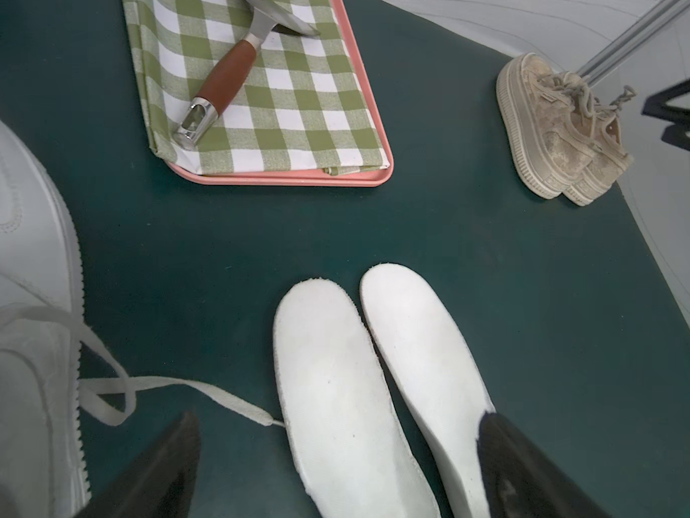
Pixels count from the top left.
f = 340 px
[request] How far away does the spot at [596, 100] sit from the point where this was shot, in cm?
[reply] ~51.3 centimetres
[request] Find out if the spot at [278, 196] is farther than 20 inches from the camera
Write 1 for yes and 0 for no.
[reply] 0
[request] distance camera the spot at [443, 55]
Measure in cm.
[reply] ~49.4 centimetres
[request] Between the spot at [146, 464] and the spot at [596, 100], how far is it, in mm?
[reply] ~669 millimetres
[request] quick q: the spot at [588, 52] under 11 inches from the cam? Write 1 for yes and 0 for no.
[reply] 0
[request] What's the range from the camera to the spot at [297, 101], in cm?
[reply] ~32.1 centimetres
